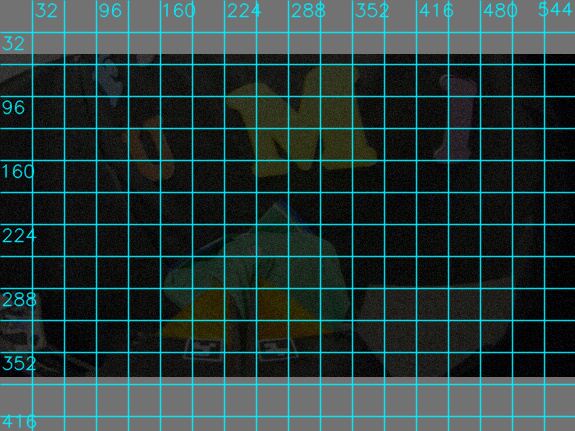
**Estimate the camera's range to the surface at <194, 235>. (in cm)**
96.9

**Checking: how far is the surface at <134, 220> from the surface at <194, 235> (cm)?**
45.3

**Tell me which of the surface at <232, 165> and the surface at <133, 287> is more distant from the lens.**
surface at <133, 287>

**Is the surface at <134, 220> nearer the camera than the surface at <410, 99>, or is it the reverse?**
surface at <410, 99>

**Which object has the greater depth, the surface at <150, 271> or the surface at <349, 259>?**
surface at <150, 271>

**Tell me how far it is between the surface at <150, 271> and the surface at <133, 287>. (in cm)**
18.7

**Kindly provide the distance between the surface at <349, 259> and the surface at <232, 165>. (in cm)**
58.4

